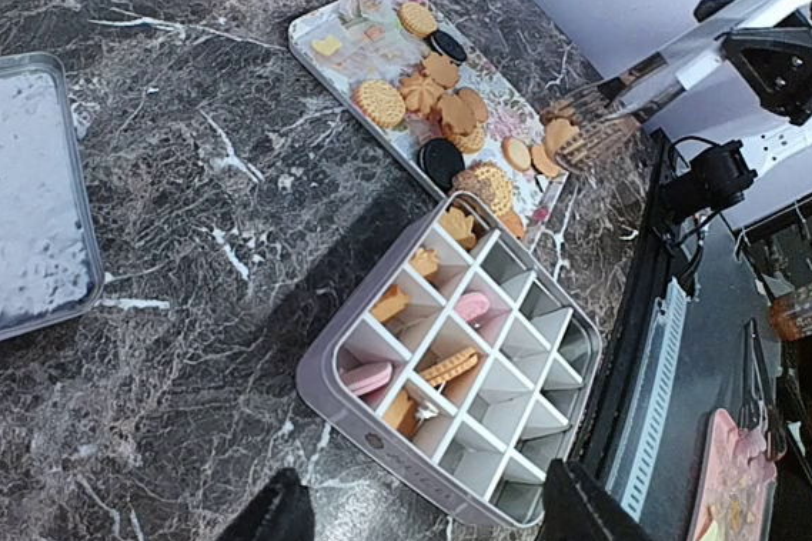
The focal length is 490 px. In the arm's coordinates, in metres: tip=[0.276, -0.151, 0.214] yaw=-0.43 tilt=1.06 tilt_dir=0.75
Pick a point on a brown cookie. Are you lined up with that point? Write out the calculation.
Brown cookie: at (438, 66)
Spot straight below the gripper: (226, 476)
Gap right in the picture ≈ 0.139 m
Gap up in the picture ≈ 0.375 m
Picture right, in the arm's axes = (cos(yaw), sin(yaw)) = (cos(-0.43), sin(-0.43)) = (0.909, -0.417)
Picture up, in the arm's axes = (-sin(yaw), cos(yaw)) = (0.417, 0.909)
Move = gap right × picture right + gap up × picture up = 0.139 × (0.909, -0.417) + 0.375 × (0.417, 0.909) = (0.283, 0.283) m
New position = tip + move = (0.276, -0.151) + (0.283, 0.283) = (0.559, 0.132) m
Distance to move = √(0.283² + 0.283²) = 0.400 m
Lined up (within 0.02 m)? 0.400 ≥ 0.02, so no
